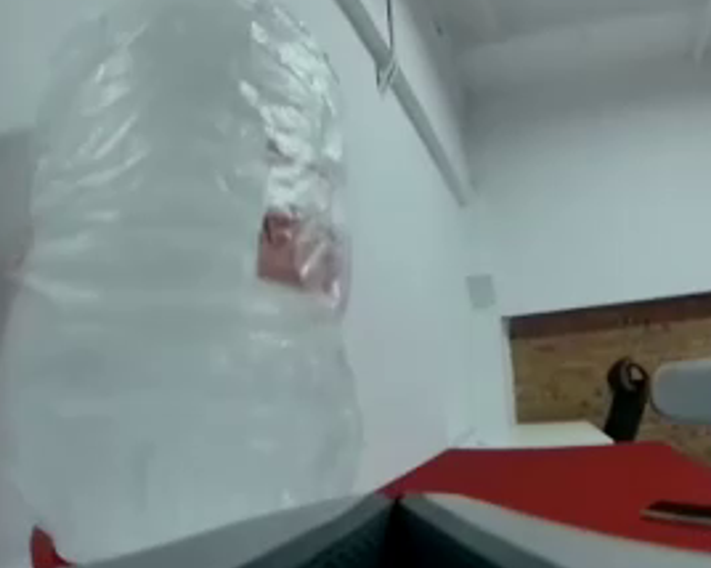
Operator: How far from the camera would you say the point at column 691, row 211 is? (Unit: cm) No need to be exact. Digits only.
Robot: 172
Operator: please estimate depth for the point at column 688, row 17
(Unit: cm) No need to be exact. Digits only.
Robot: 156
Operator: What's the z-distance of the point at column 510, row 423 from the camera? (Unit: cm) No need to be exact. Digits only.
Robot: 198
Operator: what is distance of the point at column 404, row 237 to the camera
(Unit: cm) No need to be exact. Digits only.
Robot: 125
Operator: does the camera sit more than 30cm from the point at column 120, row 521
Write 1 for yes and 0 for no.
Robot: 0
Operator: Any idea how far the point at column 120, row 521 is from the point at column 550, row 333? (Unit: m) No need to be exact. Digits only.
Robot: 2.27
